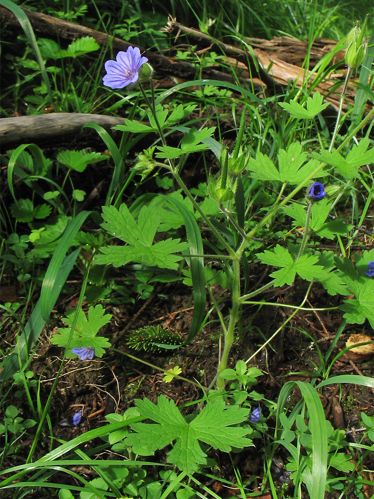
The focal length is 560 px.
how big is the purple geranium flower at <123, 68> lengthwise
Estimated 0.030 meters.

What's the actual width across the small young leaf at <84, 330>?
Around 0.044 meters, I'd say.

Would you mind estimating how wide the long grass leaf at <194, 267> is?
Maybe 0.009 meters.

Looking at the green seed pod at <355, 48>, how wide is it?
I'd put it at 0.011 meters.

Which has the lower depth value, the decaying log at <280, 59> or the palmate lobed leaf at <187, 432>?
The palmate lobed leaf is in front.

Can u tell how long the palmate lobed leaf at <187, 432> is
0.067 meters end to end.

